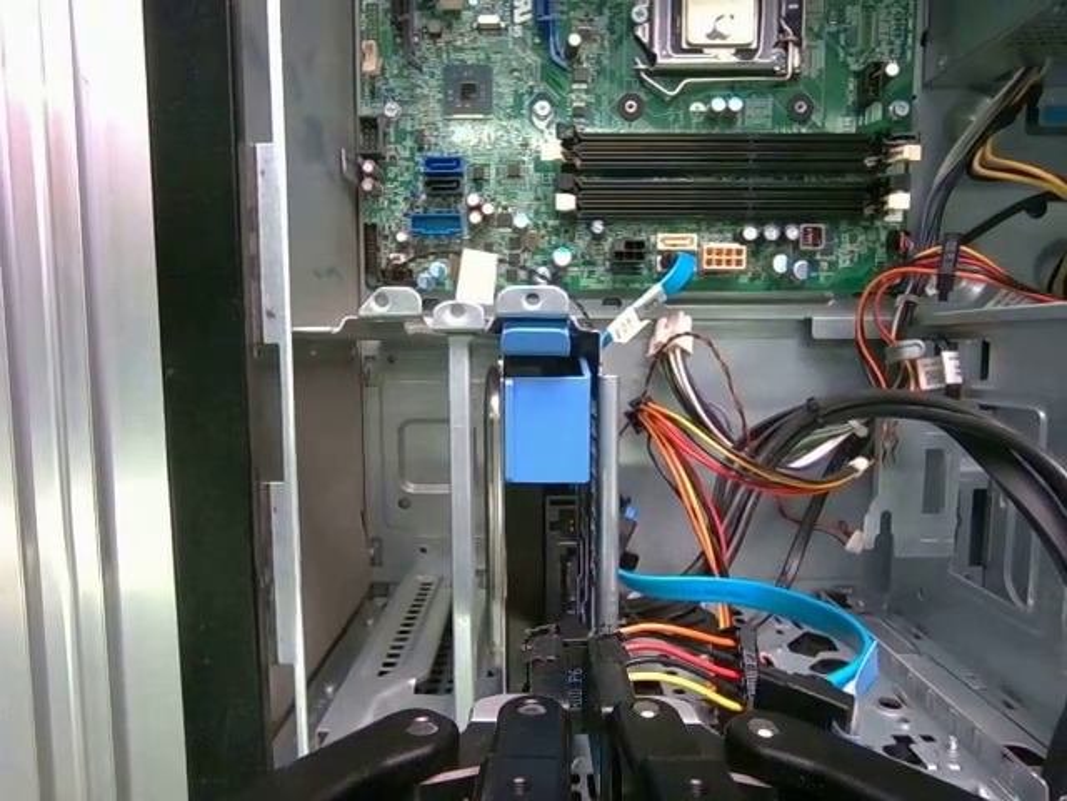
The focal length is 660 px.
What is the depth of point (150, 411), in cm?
32.5
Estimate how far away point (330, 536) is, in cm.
25.5
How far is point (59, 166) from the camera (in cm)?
31.4
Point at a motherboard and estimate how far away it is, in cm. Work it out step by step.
Pixel: (572, 142)
Opposite edges: (355, 148), (917, 148)
Size in pixels = 917 - 355 = 562 px
True size: about 24.2 cm
Distance = focal length * true size / size in pixels = 660 * 24.2 / 562 = 28.4 cm
